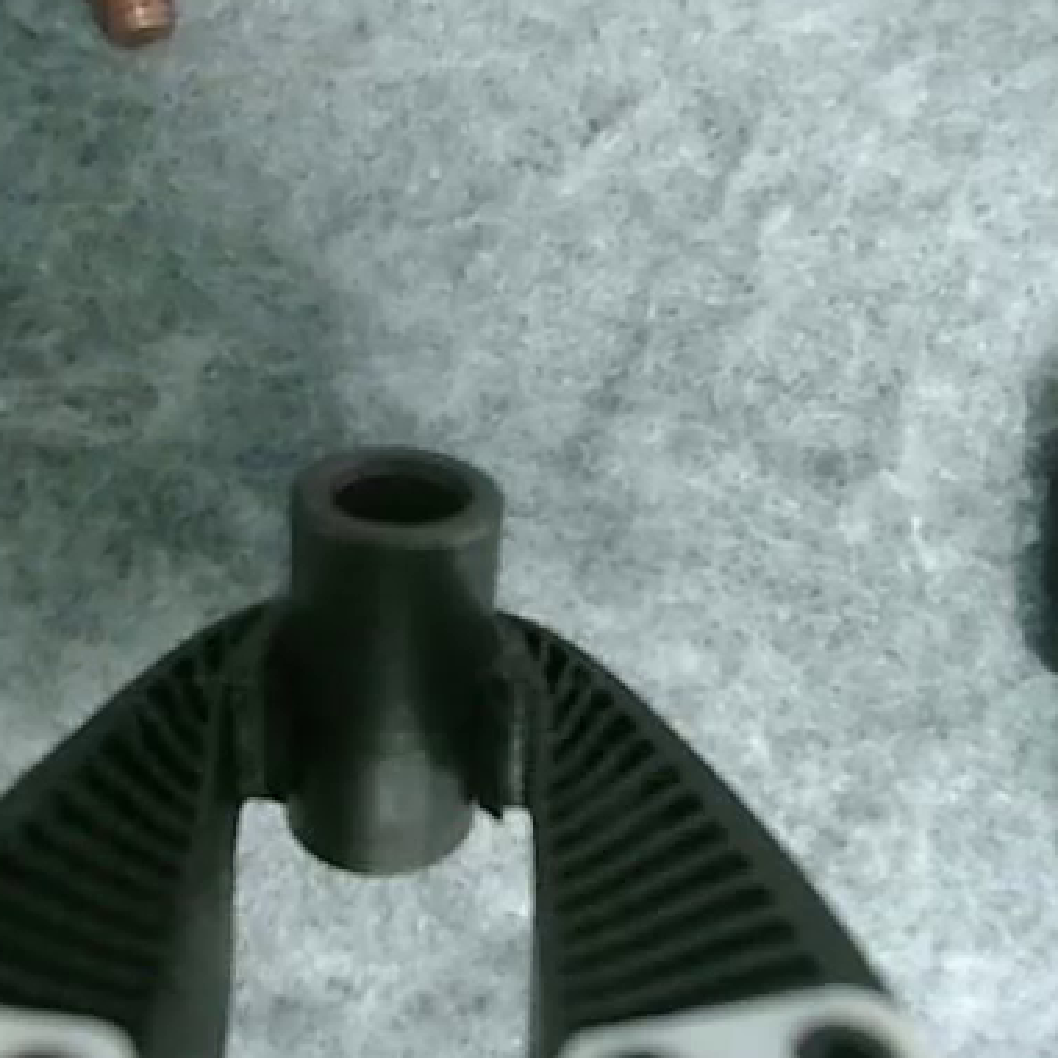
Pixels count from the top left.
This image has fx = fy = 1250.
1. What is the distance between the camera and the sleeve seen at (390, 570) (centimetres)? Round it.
approx. 10 cm
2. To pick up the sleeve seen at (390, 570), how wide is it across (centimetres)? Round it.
approx. 2 cm
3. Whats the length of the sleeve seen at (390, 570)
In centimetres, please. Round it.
approx. 4 cm
